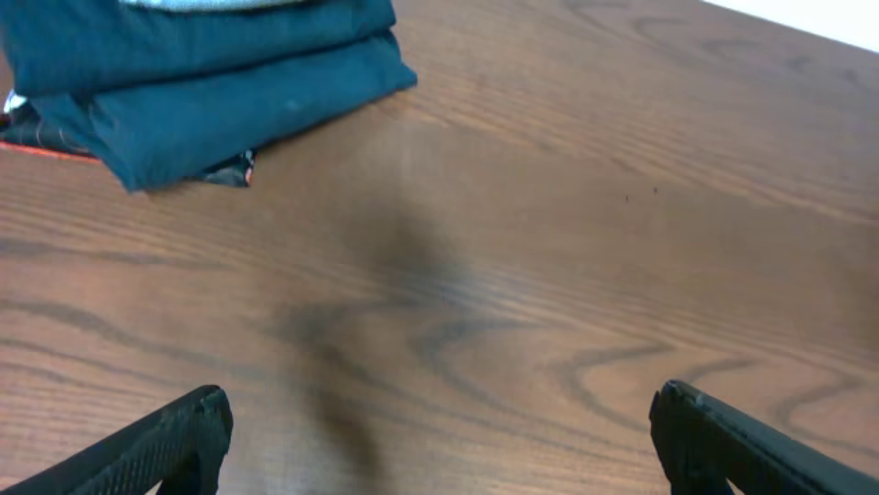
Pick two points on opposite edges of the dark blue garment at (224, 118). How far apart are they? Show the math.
Real span ≈ 26.9 cm
Opposite edges: (83, 145), (415, 82)
Apparent span = √((415 - 83)² + (145 - 82)²) = 338 px
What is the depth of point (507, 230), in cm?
39.2
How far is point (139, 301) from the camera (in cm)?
30.4
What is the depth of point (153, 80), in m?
0.288
